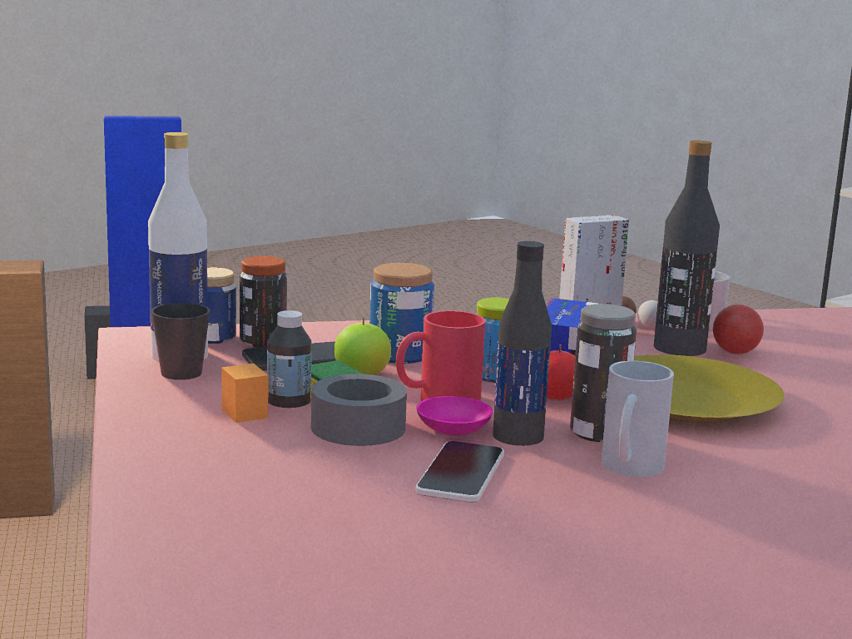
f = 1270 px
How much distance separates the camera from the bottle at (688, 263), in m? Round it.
roughly 1.8m
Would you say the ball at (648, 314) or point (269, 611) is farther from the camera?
the ball at (648, 314)
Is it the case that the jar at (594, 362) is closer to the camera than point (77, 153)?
yes
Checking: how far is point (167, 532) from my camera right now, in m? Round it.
roughly 1.2m
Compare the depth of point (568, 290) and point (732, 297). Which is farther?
point (732, 297)
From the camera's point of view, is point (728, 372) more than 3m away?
no
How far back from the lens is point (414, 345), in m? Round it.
roughly 1.7m
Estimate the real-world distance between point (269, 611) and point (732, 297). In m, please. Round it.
roughly 4.4m
